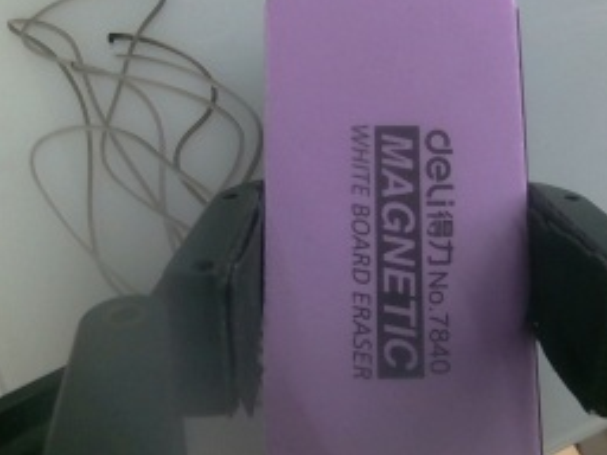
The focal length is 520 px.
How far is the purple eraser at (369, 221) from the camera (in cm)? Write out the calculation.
Actual span ≈ 4.1 cm
Endpoints: (266, 221), (525, 221)
Span in pixels = 525 − 266 = 259 px
Distance from the camera = focal length × actual span ÷ span in pixels = 520 × 4.1 ÷ 259 = 8.2 cm
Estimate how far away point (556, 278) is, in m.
0.08
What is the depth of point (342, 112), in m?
0.08
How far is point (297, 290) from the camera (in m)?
0.08
